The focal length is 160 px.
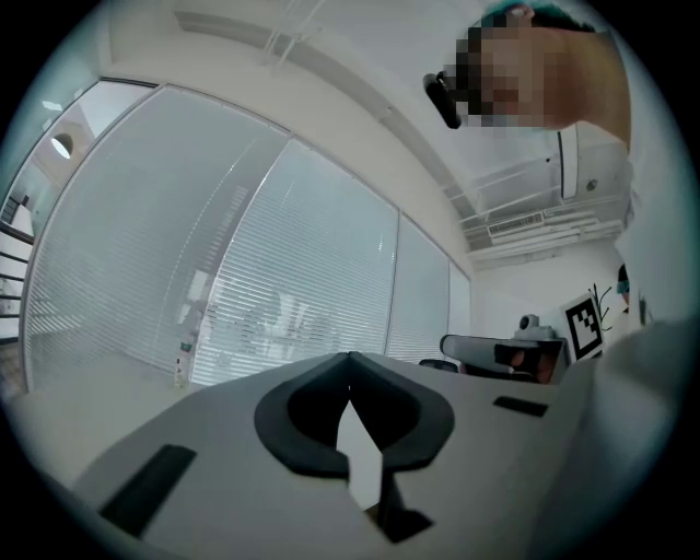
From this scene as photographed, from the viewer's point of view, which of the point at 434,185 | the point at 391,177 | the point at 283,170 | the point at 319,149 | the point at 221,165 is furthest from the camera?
the point at 434,185

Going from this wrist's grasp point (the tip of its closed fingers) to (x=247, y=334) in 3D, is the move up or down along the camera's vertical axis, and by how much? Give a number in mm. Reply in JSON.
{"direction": "down", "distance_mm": 199}

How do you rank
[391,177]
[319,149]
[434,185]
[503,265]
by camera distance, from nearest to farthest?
[319,149] → [391,177] → [434,185] → [503,265]

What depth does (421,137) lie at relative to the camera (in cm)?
171.0

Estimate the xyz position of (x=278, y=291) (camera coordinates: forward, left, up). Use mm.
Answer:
(775, 357, -63)

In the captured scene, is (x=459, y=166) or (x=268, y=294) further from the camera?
(x=459, y=166)

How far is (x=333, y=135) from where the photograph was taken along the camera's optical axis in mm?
1132

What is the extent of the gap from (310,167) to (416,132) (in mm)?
1811

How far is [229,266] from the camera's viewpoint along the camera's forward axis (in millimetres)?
651

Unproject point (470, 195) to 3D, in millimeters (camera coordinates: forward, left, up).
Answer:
(2240, -2026, 1412)

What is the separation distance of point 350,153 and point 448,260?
1868mm

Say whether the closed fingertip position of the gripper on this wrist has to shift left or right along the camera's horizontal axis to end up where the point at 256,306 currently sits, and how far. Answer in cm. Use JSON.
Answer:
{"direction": "left", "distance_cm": 44.6}

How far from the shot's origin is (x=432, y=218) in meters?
1.995

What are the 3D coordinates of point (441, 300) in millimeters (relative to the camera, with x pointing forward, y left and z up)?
(1815, -1083, -256)

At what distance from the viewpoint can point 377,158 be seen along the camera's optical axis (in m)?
1.458

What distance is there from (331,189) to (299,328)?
0.927 metres

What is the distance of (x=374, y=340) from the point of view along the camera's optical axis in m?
1.098

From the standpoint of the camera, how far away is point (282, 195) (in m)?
0.849

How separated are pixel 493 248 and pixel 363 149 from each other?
284.3cm

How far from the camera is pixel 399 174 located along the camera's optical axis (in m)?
1.662

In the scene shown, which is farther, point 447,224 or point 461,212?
point 461,212

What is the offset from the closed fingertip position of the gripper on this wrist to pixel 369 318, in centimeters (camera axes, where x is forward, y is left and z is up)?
(98.8, -11.9, -21.9)

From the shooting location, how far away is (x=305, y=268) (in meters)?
0.881

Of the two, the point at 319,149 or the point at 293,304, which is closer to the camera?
the point at 293,304

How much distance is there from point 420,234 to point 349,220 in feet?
3.205

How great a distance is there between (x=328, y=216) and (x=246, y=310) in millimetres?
729

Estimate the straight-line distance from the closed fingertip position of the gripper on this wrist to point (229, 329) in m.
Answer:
0.759
